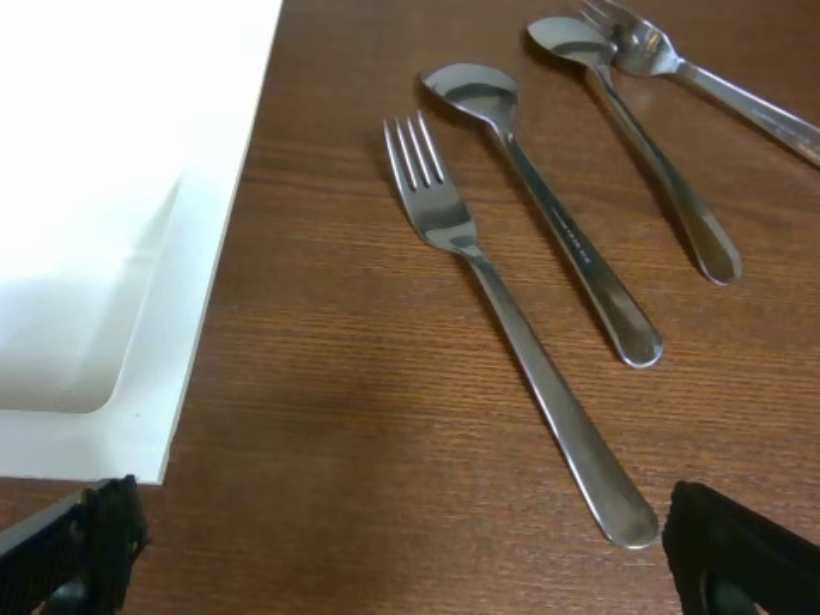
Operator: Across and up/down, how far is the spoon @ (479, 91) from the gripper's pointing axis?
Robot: Right by 1.6 inches / up by 2.1 inches.
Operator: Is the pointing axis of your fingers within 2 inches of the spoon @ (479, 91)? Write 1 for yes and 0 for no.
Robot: 0
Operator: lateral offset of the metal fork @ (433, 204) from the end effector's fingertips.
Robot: Right by 0.6 inches.
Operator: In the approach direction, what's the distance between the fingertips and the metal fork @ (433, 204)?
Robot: 6.9 inches.
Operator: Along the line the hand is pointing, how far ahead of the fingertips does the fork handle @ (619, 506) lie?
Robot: 2.8 inches.
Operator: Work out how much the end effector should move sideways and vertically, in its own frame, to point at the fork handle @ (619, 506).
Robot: Right by 3.0 inches / down by 2.7 inches.
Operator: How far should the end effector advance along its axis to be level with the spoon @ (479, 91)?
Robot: 9.4 inches.
